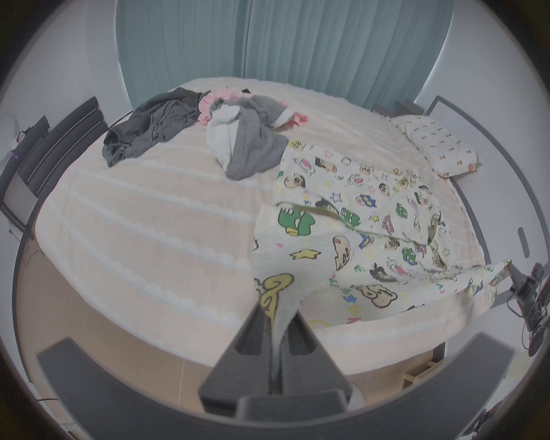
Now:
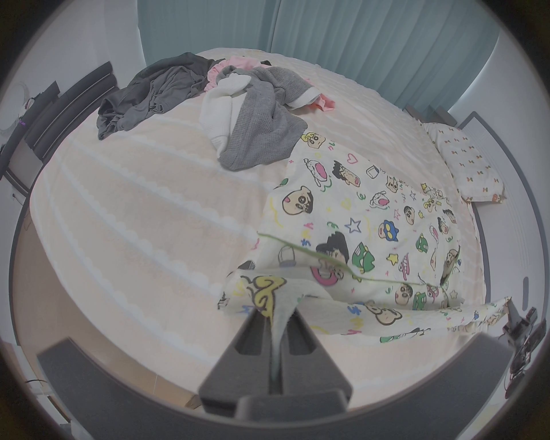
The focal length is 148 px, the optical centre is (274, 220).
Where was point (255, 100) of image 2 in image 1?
[246, 125]
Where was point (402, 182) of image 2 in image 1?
[373, 168]
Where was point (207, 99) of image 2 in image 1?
[209, 127]
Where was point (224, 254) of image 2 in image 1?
[242, 237]
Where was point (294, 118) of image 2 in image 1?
[277, 135]
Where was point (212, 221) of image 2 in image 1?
[228, 216]
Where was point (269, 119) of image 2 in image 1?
[258, 139]
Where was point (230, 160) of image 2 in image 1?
[234, 172]
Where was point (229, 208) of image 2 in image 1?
[240, 206]
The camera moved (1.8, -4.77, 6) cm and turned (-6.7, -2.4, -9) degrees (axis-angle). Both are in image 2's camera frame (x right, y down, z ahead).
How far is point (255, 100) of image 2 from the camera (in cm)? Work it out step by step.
Same point in image 1: (246, 125)
Lens distortion: too large to triangulate
Depth by eye: about 21.1 cm
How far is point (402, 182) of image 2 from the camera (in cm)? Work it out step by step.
Same point in image 1: (373, 168)
Lens distortion: too large to triangulate
Depth by eye: about 27.4 cm
